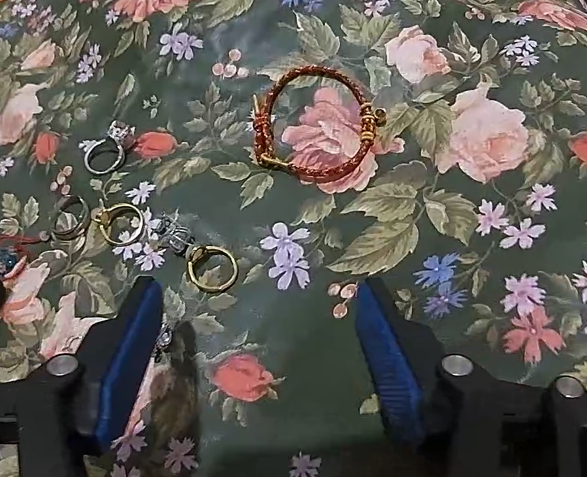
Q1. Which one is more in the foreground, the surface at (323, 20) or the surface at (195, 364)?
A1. The surface at (195, 364)

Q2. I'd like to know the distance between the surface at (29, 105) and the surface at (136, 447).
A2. ~207 mm

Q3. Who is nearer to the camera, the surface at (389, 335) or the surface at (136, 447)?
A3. The surface at (389, 335)

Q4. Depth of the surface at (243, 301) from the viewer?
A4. ~150 mm

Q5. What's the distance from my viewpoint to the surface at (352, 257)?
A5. ~150 mm

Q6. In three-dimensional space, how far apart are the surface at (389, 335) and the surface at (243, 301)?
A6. ~72 mm

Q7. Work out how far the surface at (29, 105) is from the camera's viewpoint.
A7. ~201 mm

